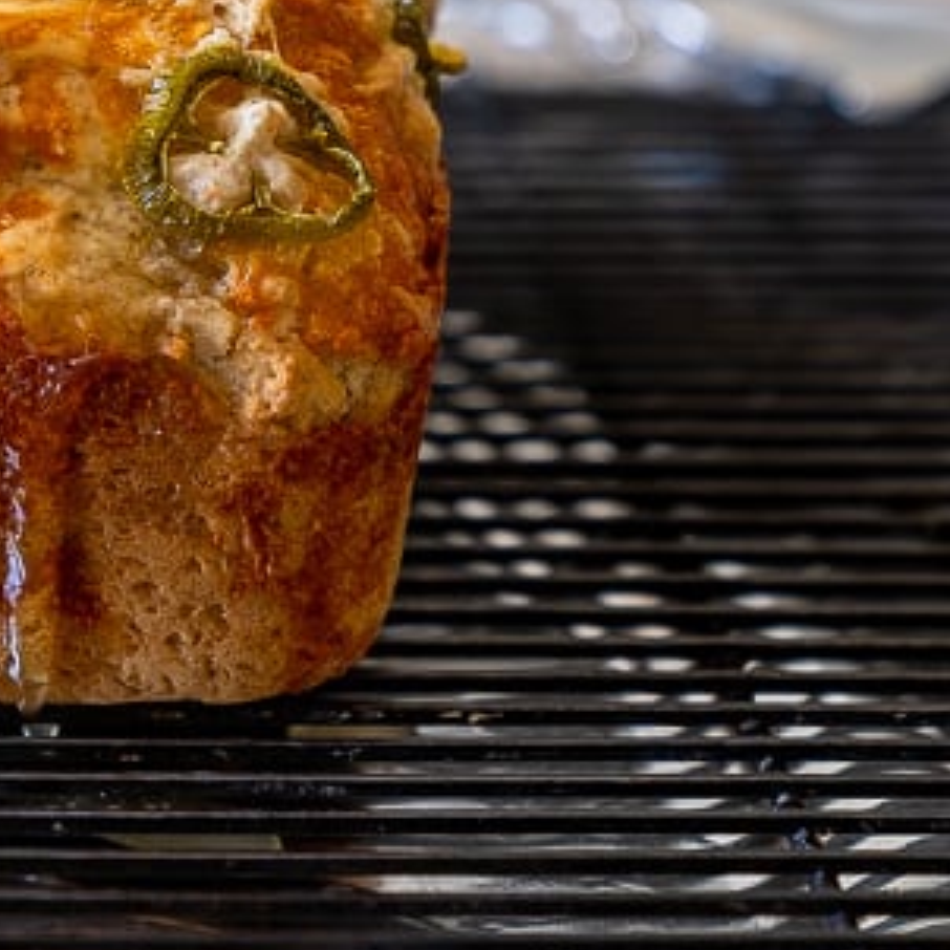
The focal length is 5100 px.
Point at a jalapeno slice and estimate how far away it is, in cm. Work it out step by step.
Location: (240, 155)
Edges: (139, 124), (372, 199)
Span in the image = sqrt((372 - 139)^2 + (199 - 124)^2) = 245 px
Real span: about 3.0 cm
Depth = focal length * real span / span in the image = 5100 * 3.0 / 245 = 62.4 cm
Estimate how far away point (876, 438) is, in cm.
70.3
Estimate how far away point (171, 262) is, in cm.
62.0
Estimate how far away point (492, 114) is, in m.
0.83
